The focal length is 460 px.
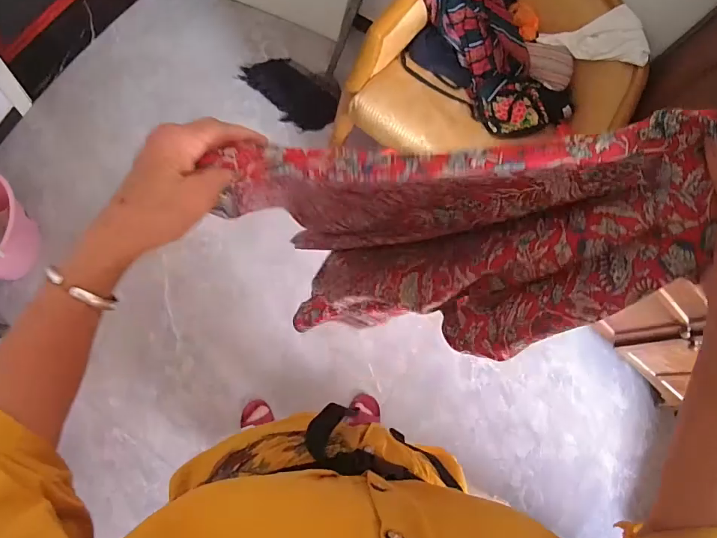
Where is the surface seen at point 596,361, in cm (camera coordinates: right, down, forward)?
(81.3, 29.7, 140.1)

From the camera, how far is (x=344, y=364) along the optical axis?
1.29 metres

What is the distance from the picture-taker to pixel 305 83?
1431 millimetres

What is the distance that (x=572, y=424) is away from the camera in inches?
53.92

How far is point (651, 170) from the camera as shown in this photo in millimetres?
225

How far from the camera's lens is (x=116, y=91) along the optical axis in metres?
1.27

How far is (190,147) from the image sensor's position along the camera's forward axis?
0.29 metres

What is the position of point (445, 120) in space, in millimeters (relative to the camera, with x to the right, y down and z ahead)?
(213, -358, 1065)

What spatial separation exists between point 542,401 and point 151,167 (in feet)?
4.63

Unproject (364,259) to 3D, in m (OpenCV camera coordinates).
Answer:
(0.007, -0.011, 0.577)

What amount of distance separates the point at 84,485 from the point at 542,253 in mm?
1256

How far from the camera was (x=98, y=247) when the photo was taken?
0.27 m

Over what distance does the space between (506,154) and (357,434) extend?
11.65 inches

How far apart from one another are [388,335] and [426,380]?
6.79 inches

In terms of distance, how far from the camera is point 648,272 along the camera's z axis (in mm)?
254

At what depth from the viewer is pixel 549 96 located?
41.35 inches
